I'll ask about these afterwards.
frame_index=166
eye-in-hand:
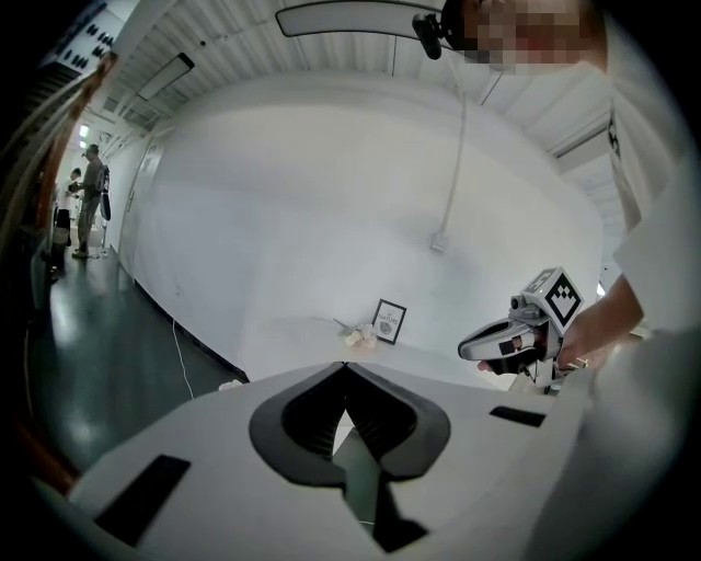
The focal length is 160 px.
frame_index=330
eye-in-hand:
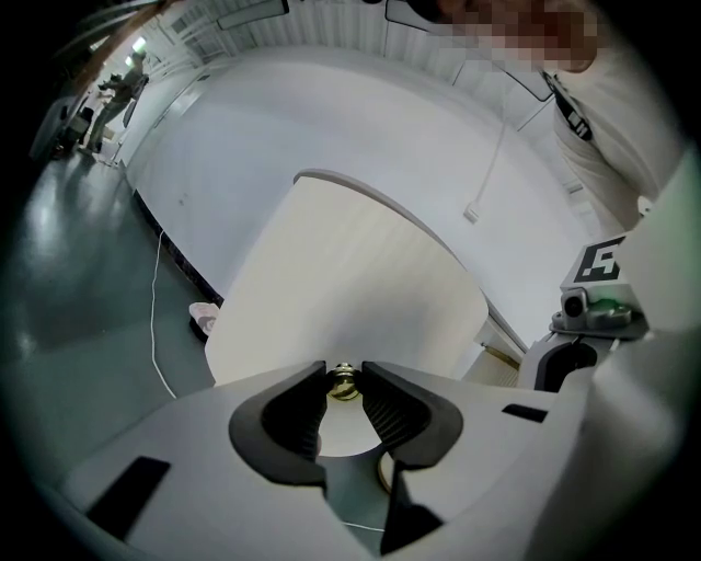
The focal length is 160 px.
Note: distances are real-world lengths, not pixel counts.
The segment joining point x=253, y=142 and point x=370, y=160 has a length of 834 millimeters.
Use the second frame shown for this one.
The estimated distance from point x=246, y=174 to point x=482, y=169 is 1553 millimeters.
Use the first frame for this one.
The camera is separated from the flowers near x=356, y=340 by 666 millimeters.
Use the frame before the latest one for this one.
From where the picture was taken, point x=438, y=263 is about 834 millimeters away.
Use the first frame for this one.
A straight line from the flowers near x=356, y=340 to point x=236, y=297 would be 864 millimeters long.
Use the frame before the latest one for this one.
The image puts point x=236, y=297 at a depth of 984 millimeters.
